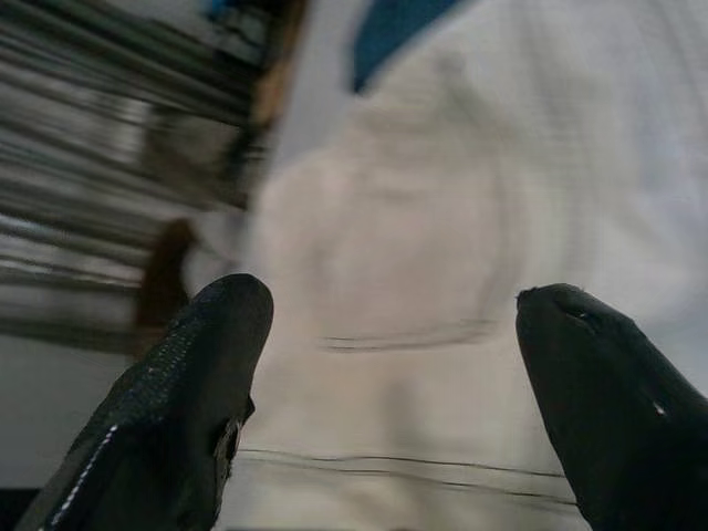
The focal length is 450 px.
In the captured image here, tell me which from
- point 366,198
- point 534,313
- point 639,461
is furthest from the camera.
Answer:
point 366,198

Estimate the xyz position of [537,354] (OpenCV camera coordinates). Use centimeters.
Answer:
(3.6, 1.9, 9.1)

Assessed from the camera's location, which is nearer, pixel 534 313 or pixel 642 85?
pixel 534 313

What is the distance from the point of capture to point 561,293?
3.46 inches

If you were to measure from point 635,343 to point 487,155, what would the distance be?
0.176 metres

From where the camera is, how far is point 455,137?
0.807 ft

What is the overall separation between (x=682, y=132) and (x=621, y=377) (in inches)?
5.27

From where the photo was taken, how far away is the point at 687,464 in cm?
5.6

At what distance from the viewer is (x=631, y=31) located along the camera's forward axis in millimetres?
180

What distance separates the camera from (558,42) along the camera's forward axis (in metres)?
0.195

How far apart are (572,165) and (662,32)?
5.8 centimetres

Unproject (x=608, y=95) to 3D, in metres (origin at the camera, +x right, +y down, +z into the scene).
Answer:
(0.100, -0.069, 0.179)

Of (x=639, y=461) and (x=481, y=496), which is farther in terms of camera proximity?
(x=481, y=496)

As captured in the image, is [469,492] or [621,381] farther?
[469,492]

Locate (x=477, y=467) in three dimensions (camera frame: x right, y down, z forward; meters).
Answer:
(0.051, 0.091, 0.196)

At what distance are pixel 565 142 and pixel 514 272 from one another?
61mm

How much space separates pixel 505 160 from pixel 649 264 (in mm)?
93

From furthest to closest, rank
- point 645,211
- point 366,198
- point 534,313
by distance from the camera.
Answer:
point 366,198 > point 645,211 > point 534,313

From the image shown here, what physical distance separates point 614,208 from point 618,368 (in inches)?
4.81

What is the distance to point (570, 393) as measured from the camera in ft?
0.258

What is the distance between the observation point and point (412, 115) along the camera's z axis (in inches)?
11.09

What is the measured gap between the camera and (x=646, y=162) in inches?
6.38

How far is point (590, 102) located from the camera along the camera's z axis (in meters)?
0.183
